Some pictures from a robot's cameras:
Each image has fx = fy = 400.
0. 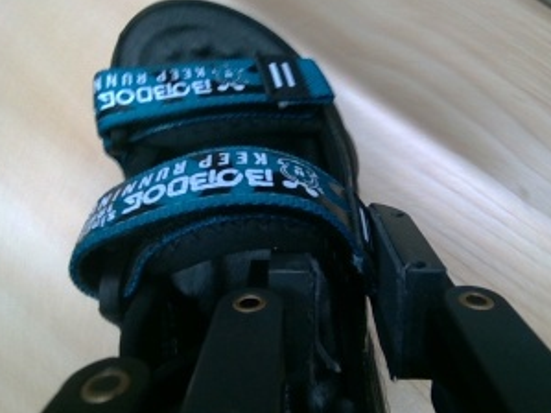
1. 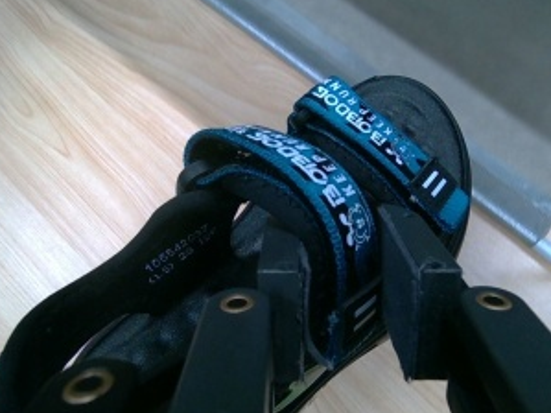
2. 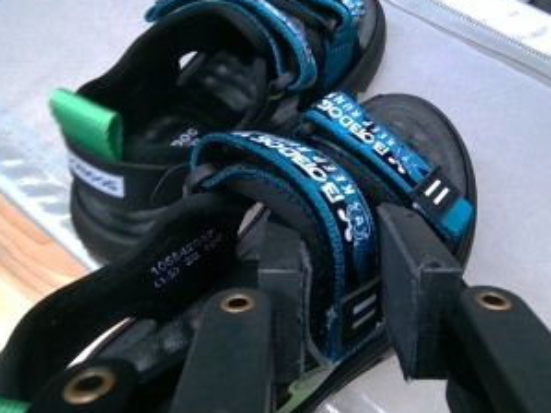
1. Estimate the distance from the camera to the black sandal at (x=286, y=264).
3.0 inches
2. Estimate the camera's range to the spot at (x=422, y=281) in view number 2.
2.8 inches
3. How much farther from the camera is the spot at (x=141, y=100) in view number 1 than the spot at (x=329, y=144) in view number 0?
8.1 inches
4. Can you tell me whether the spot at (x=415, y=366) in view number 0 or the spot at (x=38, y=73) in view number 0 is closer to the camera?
the spot at (x=415, y=366) in view number 0
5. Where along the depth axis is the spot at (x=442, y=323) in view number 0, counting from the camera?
2.6 inches
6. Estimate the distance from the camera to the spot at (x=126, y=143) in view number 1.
12.4 inches
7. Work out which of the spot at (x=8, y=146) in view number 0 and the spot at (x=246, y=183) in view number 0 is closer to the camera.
the spot at (x=246, y=183) in view number 0
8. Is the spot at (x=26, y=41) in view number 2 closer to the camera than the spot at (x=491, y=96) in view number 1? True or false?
true
